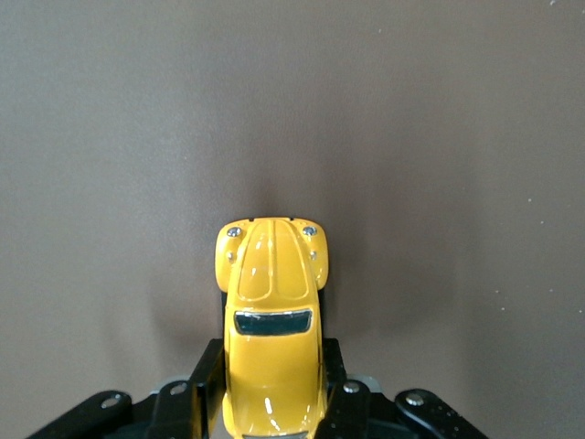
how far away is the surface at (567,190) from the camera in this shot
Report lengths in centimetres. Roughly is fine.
I'd say 17 cm.
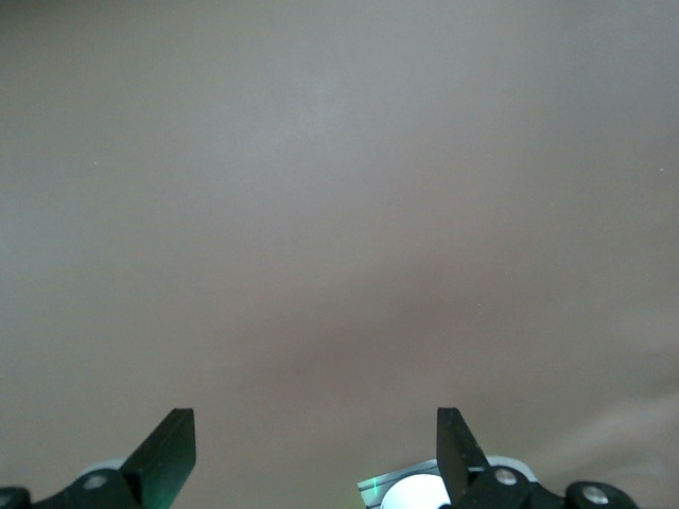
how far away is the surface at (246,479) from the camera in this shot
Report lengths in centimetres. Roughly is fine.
I'd say 70 cm.
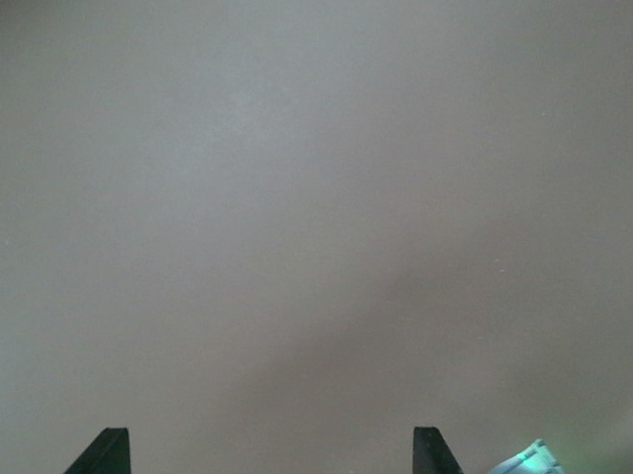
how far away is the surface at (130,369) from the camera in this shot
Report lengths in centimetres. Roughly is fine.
I'd say 61 cm.
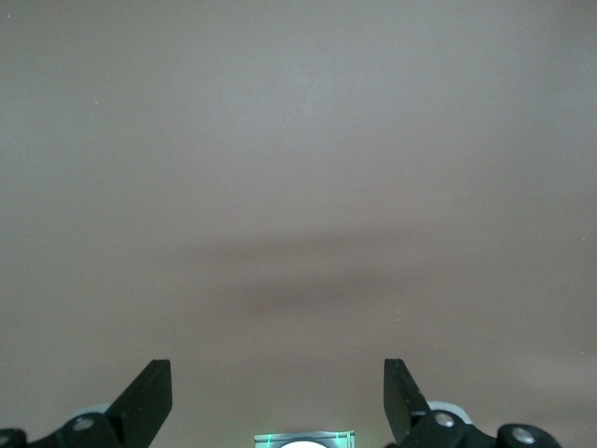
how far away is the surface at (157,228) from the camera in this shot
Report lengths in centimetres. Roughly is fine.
I'd say 62 cm.
